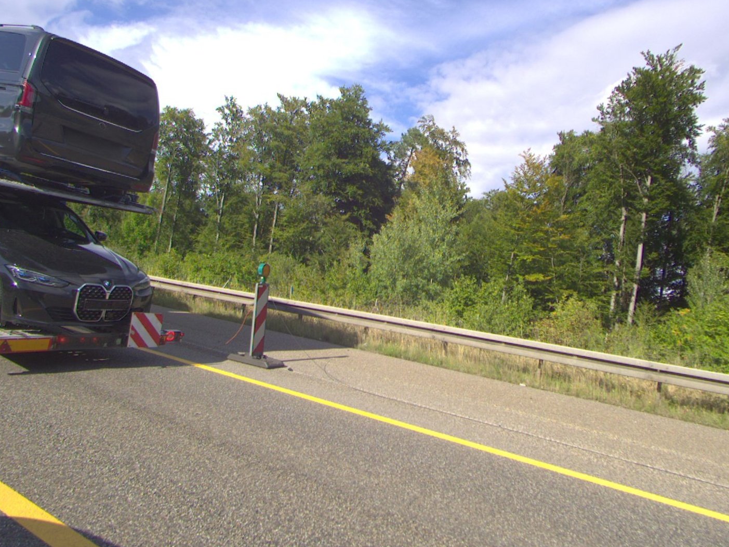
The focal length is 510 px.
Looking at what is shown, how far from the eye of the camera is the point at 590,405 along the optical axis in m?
7.73

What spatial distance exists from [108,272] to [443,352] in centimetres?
673

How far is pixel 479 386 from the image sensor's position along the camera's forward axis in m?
8.31

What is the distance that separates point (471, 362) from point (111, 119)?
7228mm

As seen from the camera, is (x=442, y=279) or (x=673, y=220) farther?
(x=673, y=220)

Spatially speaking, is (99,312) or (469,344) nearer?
(99,312)

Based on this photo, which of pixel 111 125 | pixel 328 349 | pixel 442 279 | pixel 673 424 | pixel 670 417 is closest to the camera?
pixel 111 125

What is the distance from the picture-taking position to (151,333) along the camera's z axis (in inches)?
249

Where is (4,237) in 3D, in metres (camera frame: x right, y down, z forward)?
(-4.17, -0.40, 6.09)

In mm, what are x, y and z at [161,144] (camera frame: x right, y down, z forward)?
(-2696, -1654, 6966)

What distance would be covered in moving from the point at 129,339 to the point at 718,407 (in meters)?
9.14

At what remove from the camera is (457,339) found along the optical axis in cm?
1023

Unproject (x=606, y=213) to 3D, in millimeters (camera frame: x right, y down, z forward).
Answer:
(24789, -5836, 51683)

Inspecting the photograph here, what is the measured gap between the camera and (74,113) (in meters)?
5.97

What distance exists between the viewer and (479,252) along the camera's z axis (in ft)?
183

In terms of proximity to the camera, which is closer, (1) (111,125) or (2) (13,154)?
(2) (13,154)

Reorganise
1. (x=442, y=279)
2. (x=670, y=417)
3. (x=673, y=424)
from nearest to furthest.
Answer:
(x=673, y=424) → (x=670, y=417) → (x=442, y=279)

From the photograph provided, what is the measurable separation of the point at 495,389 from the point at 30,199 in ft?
23.8

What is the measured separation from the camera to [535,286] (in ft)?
134

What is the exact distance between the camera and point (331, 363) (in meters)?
8.70

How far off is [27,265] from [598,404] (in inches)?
313

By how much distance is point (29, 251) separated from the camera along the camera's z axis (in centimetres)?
590

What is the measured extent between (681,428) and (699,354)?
11.3 meters
